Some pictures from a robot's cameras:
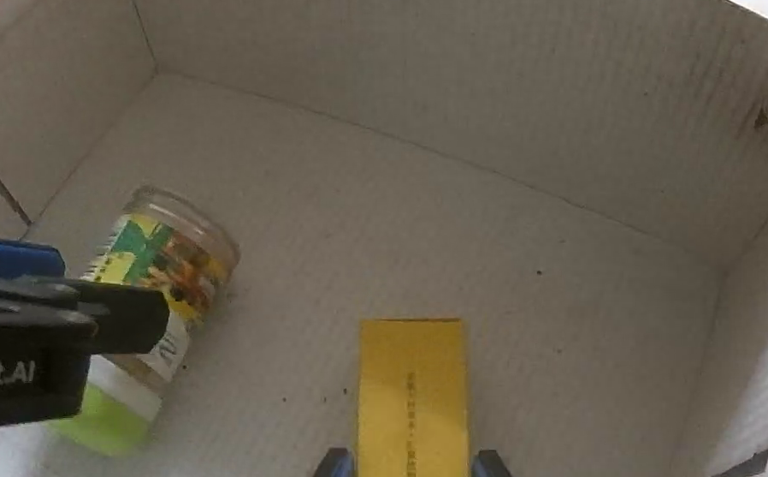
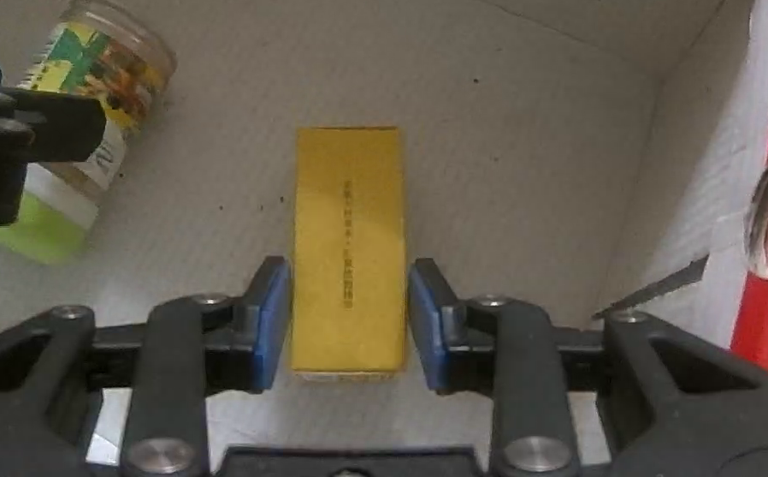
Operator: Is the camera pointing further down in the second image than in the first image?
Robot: Yes
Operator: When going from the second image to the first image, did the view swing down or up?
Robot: Up
